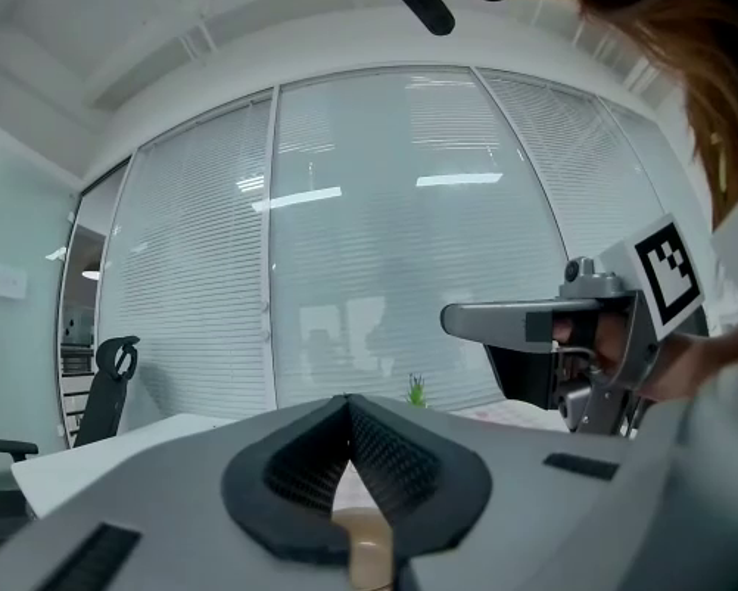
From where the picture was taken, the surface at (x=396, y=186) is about 0.749 m away.
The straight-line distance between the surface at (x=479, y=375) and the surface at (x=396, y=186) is 0.693 m.
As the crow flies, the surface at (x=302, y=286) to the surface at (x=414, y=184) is 0.539 m.
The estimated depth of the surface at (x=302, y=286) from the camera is 0.707 m.
